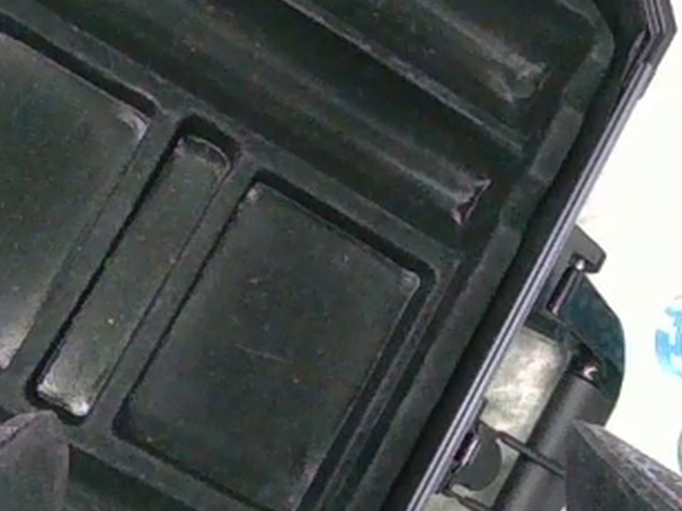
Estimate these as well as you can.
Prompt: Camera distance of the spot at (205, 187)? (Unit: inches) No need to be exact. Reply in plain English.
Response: From where the picture was taken, the spot at (205, 187) is about 12 inches away.

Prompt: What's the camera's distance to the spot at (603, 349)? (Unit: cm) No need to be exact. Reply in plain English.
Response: The distance between the lens and the spot at (603, 349) is 33 centimeters.

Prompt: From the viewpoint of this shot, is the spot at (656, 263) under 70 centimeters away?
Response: yep

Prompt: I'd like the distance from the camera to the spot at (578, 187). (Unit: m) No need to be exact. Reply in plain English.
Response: The camera is separated from the spot at (578, 187) by 0.30 meters.

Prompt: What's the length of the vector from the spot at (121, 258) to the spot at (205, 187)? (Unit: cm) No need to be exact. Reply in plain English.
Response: The vector from the spot at (121, 258) to the spot at (205, 187) has a length of 4 centimeters.

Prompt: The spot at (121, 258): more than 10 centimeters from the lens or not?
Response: yep

